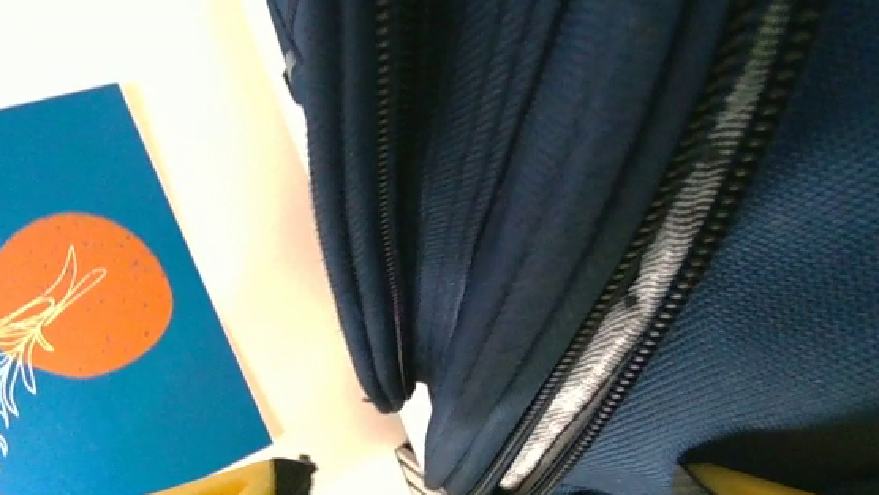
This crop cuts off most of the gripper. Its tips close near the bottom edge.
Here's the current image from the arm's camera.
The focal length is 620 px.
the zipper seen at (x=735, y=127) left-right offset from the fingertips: right: 2.6 centimeters
